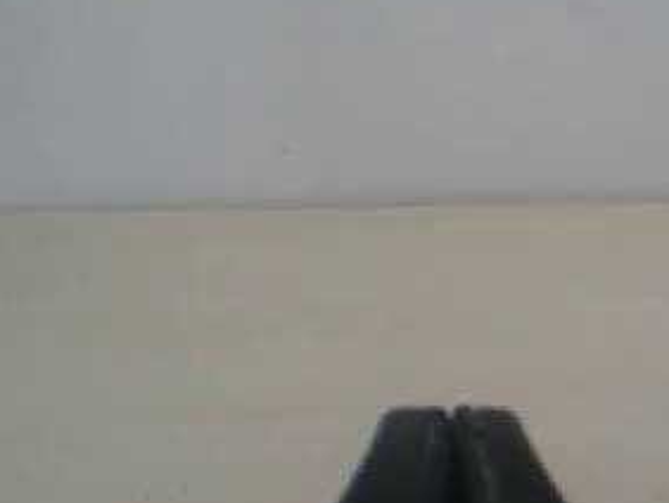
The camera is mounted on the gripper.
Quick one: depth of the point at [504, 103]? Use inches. ~27.0in
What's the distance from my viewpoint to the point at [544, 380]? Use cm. ~54.0cm
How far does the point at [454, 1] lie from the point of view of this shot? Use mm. ~655mm
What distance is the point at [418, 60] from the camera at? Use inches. ~26.5in
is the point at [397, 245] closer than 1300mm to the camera yes
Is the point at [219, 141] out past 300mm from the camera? yes
